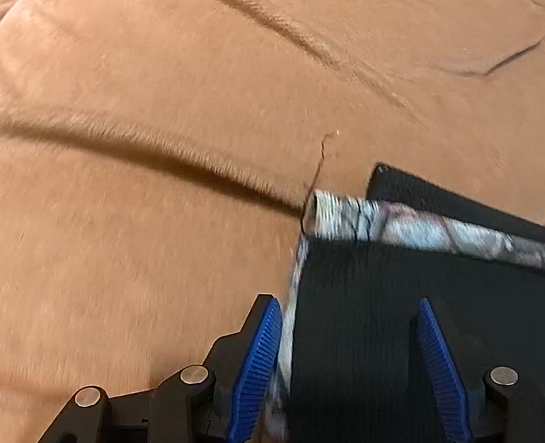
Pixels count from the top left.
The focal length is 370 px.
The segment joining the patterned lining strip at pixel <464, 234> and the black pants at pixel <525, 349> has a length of 5.4 centimetres.
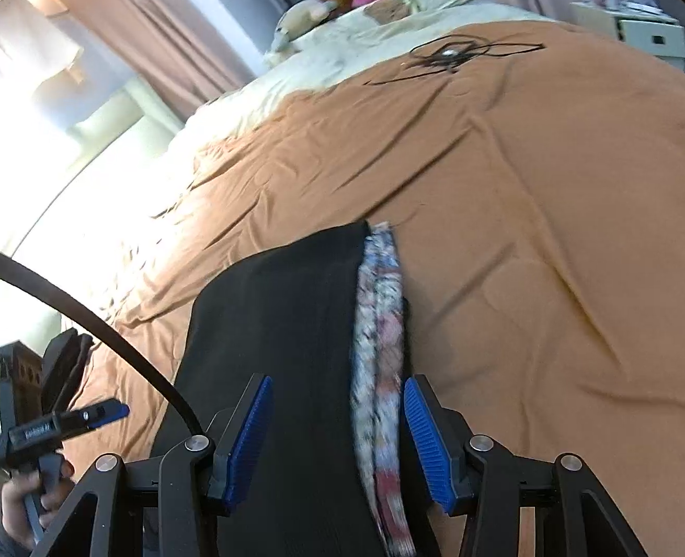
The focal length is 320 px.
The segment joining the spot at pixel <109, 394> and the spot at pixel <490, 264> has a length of 54.2 centimetres.
